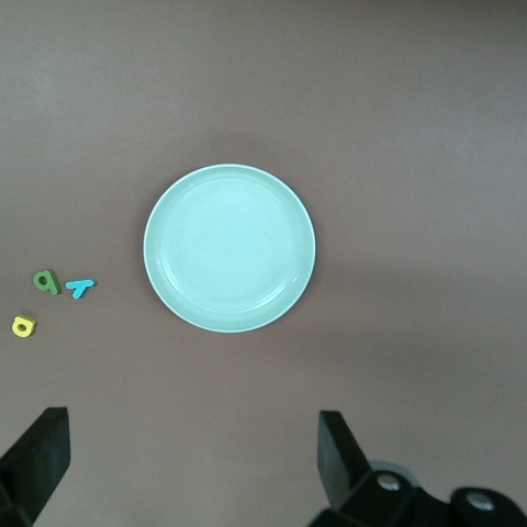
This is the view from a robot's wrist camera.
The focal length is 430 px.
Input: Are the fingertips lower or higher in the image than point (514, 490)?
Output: Higher
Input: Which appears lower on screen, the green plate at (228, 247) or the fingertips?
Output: The fingertips
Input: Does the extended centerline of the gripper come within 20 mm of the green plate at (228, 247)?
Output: No
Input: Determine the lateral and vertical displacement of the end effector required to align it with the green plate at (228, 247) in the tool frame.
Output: Right: 18 mm; up: 40 mm
